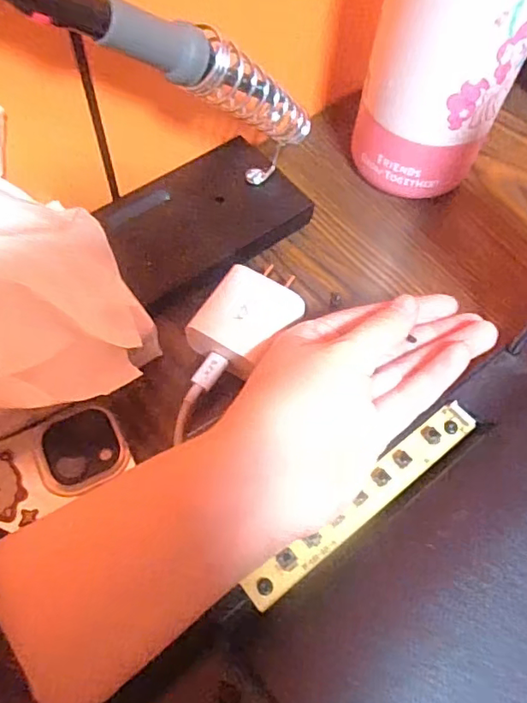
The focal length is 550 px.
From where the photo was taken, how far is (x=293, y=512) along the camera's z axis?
0.18 metres

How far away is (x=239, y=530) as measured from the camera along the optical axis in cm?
17.7

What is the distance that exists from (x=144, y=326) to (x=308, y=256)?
0.11 metres

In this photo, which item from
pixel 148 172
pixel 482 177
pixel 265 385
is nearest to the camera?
pixel 265 385

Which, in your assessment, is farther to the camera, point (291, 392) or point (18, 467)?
point (18, 467)

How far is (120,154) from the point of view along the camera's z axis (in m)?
0.28

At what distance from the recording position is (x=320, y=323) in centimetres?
24.0

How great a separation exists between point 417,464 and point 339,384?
62mm

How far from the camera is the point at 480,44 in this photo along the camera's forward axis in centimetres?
23.9

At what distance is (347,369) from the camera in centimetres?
20.8

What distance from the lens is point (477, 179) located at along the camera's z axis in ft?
1.12

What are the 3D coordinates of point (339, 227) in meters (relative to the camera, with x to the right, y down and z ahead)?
(0.044, -0.072, 0.316)

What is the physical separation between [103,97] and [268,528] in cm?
19.9

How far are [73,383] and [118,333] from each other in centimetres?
2.9

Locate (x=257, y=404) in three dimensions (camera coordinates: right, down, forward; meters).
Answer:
(-0.002, 0.019, 0.191)

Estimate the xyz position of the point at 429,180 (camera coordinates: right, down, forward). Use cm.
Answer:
(9.2, -9.6, 30.6)

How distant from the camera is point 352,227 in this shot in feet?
1.04

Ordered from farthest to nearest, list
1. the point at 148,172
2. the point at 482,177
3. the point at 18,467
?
the point at 482,177
the point at 148,172
the point at 18,467

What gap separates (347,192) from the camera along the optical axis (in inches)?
12.88

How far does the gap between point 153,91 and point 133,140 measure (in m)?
0.03

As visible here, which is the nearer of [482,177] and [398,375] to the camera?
[398,375]

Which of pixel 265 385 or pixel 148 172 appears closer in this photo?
pixel 265 385

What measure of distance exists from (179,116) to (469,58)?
142 millimetres
